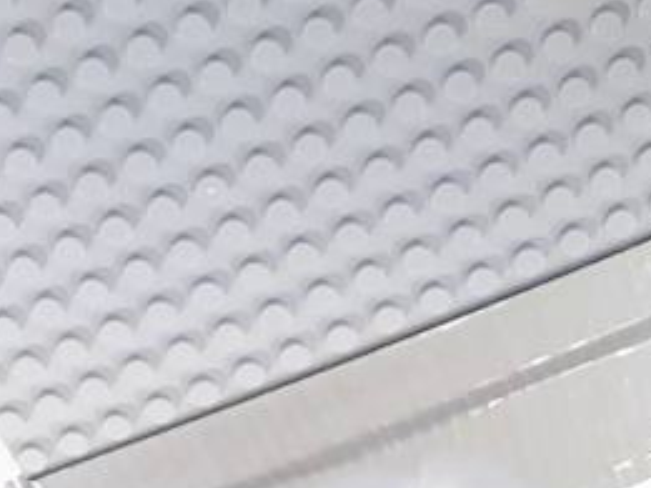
- the spot at pixel (x=429, y=279) depth (from camera): 221 mm
- distance camera to the spot at pixel (x=614, y=424): 239 mm
- the spot at pixel (x=106, y=456) depth value: 231 mm
